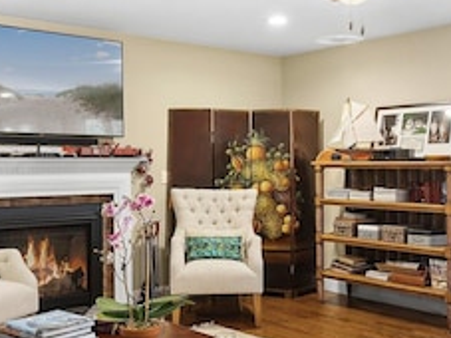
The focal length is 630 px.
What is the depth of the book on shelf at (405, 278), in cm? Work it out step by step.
Edge pixels: (387, 276), (427, 281)
Actual span: about 32.0 cm
Apparent span = sqrt((427 - 387)^2 + (281 - 276)^2) = 40 px
Distance = focal length * actual span / apparent span = 630 * 32.0 / 40 = 504.0 cm
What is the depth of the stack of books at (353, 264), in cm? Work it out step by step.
Edge pixels: (331, 261), (370, 267)
Actual span: about 35.2 cm
Apparent span = sqrt((370 - 331)^2 + (267 - 261)^2) = 39 px
Distance = focal length * actual span / apparent span = 630 * 35.2 / 39 = 568.6 cm
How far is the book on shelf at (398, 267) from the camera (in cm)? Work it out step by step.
Edge pixels: (376, 266), (423, 266)
Actual span: about 39.0 cm
Apparent span = 423 - 376 = 47 px
Distance = focal length * actual span / apparent span = 630 * 39.0 / 47 = 522.8 cm
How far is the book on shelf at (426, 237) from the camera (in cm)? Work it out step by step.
Edge pixels: (406, 236), (447, 239)
Actual span: about 32.4 cm
Apparent span = sqrt((447 - 406)^2 + (239 - 236)^2) = 41 px
Distance = focal length * actual span / apparent span = 630 * 32.4 / 41 = 497.9 cm
